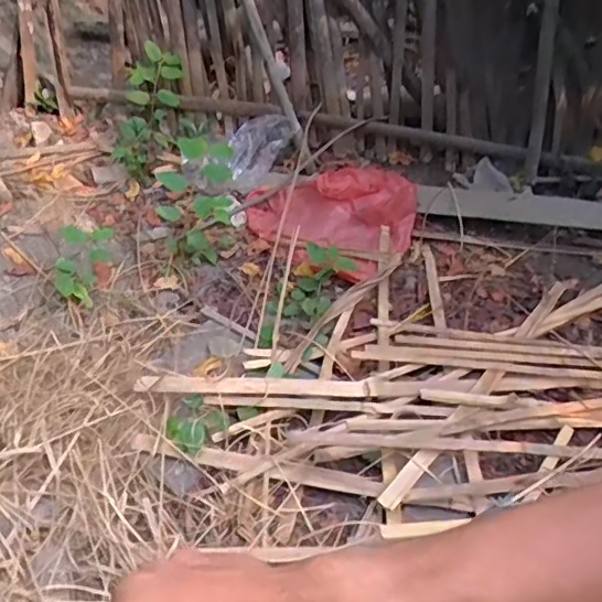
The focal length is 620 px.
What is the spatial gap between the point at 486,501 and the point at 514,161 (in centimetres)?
85.5

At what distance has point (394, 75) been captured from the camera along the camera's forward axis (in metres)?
1.475

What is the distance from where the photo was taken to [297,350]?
109.5cm

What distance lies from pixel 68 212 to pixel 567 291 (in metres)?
1.114

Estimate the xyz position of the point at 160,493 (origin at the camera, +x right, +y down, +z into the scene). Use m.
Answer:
(-0.208, 0.284, 0.918)

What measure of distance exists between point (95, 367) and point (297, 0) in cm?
93.1

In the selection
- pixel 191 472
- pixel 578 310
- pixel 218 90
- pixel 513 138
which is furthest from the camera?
pixel 218 90

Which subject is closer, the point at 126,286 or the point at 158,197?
the point at 126,286

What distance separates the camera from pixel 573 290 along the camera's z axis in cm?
130.7

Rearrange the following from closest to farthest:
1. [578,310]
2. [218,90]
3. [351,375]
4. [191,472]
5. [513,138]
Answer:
[191,472], [351,375], [578,310], [513,138], [218,90]

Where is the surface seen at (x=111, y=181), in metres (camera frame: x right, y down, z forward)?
(-0.473, -0.299, 1.556)

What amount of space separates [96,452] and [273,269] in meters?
0.545

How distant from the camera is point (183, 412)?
97.8 cm

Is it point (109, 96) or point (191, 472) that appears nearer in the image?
point (191, 472)

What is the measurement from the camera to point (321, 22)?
1431mm

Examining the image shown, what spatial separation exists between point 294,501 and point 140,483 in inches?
9.14

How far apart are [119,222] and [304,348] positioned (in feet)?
1.961

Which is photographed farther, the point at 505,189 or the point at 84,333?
the point at 505,189

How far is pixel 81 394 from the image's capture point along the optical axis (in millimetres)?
1001

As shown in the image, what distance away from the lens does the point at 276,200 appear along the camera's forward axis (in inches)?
58.26

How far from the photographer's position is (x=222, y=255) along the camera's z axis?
1354 mm

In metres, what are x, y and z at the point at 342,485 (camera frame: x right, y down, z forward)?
(0.062, 0.275, 0.927)

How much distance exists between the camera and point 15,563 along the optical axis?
32.11 inches
